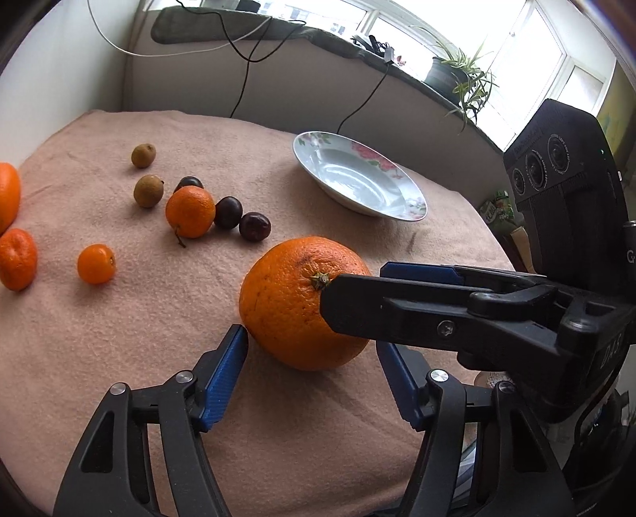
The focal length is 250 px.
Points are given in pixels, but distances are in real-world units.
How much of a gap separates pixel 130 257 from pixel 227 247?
0.070 metres

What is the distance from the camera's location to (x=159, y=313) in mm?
117

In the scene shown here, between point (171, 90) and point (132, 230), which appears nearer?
point (132, 230)

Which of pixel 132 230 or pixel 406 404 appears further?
pixel 132 230

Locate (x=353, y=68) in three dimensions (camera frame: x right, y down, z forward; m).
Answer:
(0.083, -0.398, 0.376)

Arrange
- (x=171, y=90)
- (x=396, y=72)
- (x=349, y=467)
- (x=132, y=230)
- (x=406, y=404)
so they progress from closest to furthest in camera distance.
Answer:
1. (x=406, y=404)
2. (x=349, y=467)
3. (x=132, y=230)
4. (x=171, y=90)
5. (x=396, y=72)

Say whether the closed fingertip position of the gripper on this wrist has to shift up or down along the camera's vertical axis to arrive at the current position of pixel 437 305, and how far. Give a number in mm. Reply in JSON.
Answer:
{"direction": "up", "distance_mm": 24}

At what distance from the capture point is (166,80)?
0.310 m

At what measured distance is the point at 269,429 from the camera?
10.1 cm

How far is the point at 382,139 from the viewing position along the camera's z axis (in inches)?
20.65

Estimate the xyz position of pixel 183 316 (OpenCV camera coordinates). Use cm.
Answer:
(-7.4, 2.9, 12.2)

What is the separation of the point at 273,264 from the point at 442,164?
0.710 metres

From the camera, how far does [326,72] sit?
1.233ft

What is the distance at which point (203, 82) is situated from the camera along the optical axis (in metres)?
0.339

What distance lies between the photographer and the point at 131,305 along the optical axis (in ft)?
0.366

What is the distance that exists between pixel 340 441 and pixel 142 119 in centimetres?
41.1

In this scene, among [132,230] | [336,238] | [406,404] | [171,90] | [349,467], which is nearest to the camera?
[406,404]

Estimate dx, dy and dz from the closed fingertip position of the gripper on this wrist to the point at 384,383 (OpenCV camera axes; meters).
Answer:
(0.047, 0.043, 0.011)

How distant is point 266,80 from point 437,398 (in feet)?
1.697

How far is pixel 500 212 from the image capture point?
2.301 feet

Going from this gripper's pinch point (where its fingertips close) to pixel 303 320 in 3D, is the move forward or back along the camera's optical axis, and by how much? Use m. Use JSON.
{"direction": "back", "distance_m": 0.031}

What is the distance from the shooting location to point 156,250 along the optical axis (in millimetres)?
139

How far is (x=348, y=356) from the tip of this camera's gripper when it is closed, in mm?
29

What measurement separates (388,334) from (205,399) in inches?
2.45

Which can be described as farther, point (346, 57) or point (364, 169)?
point (346, 57)

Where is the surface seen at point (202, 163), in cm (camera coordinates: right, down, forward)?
(-11.3, -10.3, 21.7)

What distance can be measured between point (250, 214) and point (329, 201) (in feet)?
0.346
